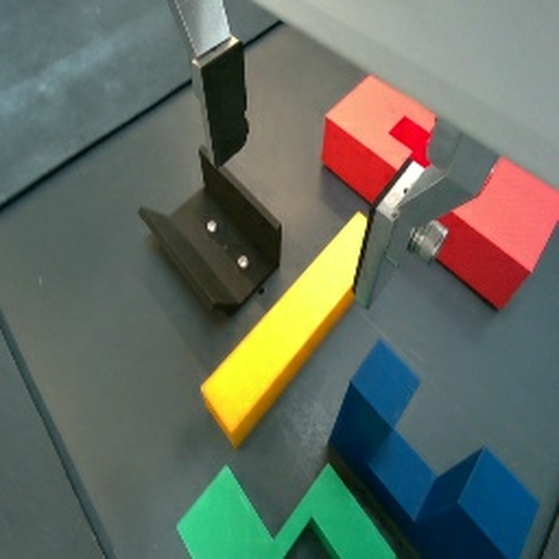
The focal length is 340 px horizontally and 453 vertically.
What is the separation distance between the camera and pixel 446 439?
0.282 metres

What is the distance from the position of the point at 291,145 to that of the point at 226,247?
15.0 centimetres

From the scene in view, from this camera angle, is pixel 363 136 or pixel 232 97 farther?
pixel 363 136

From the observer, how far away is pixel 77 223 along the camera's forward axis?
1.256 ft

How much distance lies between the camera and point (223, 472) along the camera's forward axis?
0.244 metres

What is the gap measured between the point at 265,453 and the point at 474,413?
0.182 metres

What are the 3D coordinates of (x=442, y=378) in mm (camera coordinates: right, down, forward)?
(152, 67, 305)

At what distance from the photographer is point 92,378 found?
305mm

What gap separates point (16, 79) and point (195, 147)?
0.208 meters

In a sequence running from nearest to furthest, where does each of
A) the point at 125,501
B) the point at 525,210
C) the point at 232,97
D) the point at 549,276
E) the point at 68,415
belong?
1. the point at 232,97
2. the point at 125,501
3. the point at 68,415
4. the point at 525,210
5. the point at 549,276

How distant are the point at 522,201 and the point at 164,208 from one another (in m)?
0.370

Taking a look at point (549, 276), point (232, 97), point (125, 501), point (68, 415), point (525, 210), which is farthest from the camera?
point (549, 276)

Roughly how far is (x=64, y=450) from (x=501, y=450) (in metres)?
0.361

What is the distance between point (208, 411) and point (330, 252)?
0.154 m

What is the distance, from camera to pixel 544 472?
0.272m

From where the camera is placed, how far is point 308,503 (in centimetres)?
23.6

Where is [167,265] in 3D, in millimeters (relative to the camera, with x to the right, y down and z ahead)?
(-112, -11, 359)

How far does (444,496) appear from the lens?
0.650 feet

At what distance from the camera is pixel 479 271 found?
1.068 feet

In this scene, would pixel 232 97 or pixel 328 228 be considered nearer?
pixel 232 97

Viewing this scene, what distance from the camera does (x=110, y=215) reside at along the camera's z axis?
389mm

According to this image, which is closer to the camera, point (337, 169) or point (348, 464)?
point (348, 464)

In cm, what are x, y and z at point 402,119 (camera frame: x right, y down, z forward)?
(14.5, -13.5, 38.0)
